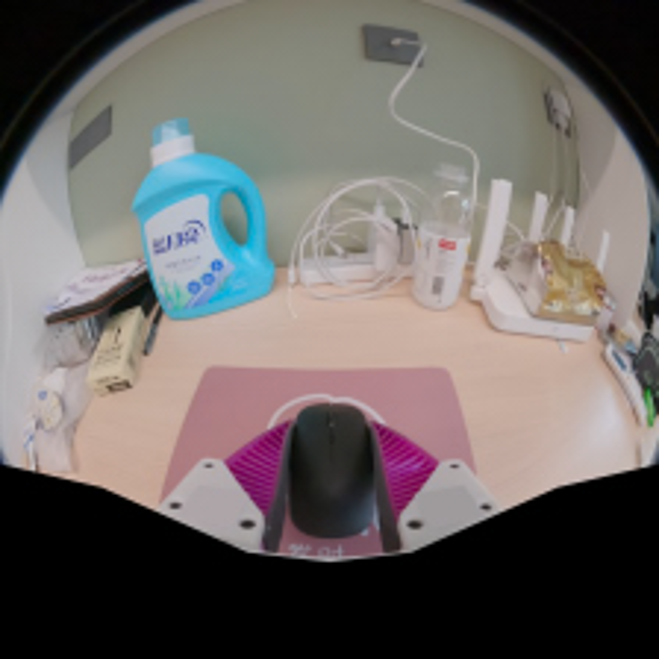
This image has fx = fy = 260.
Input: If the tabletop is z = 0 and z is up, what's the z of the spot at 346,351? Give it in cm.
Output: Approx. 0.0 cm.
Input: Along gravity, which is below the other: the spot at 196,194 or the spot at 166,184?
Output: The spot at 196,194.
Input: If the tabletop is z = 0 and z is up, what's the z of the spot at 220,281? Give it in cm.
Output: Approx. 4.7 cm.
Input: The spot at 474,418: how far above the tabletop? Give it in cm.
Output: Approx. 0.0 cm.
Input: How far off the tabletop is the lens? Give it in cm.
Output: Approx. 20.0 cm.
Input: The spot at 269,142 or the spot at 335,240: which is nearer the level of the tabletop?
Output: The spot at 335,240.
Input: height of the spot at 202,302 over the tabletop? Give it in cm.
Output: Approx. 2.5 cm.
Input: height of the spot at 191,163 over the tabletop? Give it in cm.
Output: Approx. 20.9 cm.
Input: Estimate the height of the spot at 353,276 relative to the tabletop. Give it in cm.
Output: Approx. 1.6 cm.
